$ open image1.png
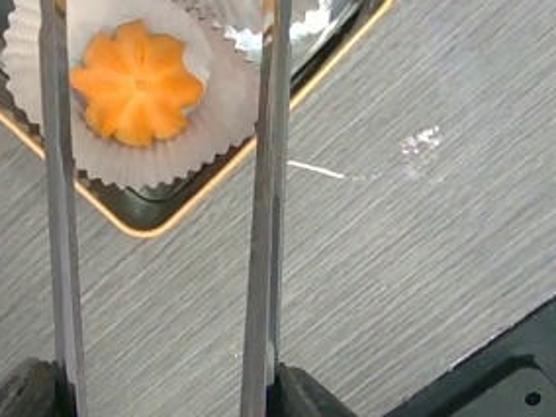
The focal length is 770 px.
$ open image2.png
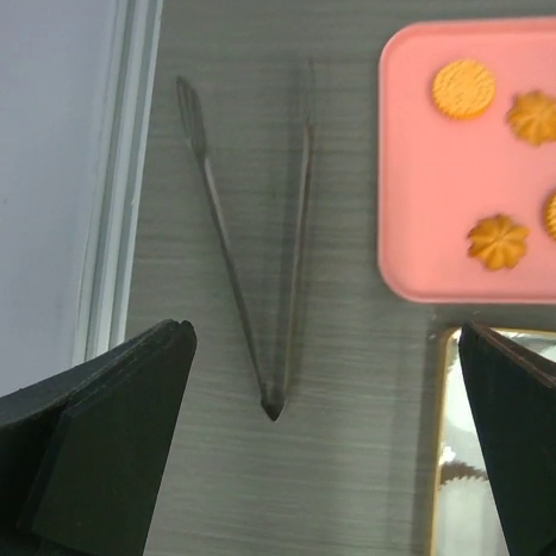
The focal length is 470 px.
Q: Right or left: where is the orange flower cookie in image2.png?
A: right
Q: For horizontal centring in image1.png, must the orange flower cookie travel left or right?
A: right
